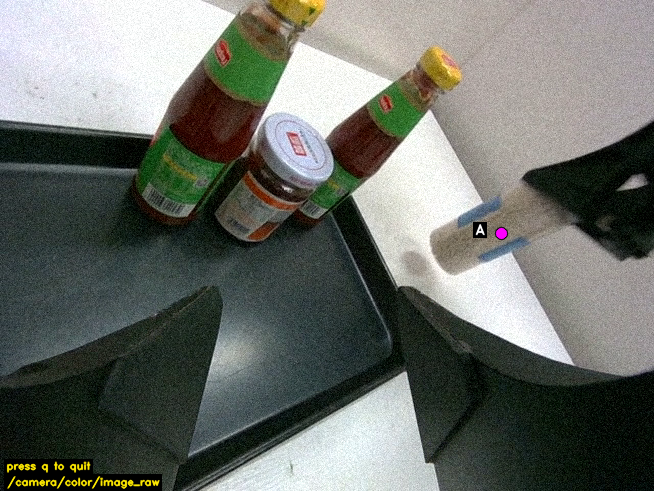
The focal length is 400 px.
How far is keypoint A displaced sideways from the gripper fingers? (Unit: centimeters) 18.0 centimetres to the right.
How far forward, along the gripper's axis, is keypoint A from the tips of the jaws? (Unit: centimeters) About 17.5 centimetres.
